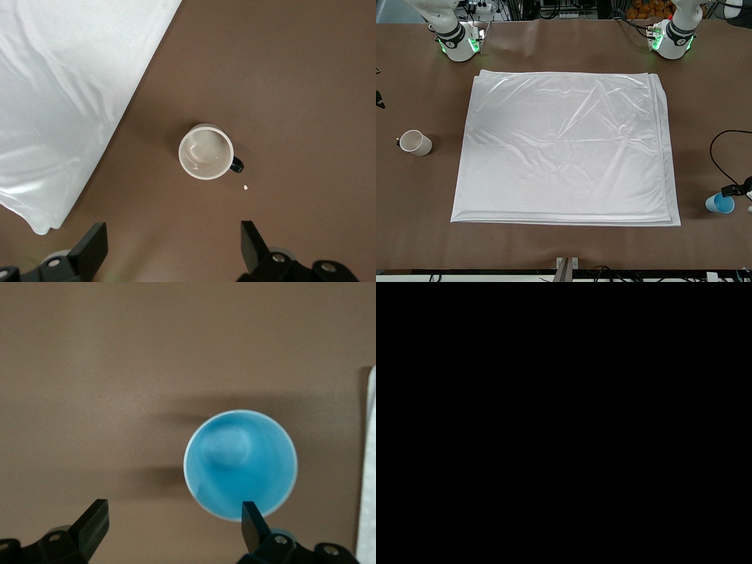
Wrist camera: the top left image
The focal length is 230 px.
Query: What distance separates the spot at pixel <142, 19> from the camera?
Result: 43.0 cm.
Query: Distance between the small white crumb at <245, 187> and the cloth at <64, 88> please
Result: 43.2 cm.
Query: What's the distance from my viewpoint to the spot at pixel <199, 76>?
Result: 44.5 cm.
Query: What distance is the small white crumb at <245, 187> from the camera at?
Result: 48.4 cm.
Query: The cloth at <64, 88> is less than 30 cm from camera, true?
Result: No.
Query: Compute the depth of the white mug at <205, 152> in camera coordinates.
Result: 47.4 cm.
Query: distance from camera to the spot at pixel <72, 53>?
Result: 45.3 cm.
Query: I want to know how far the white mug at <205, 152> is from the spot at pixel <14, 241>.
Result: 52.9 cm.
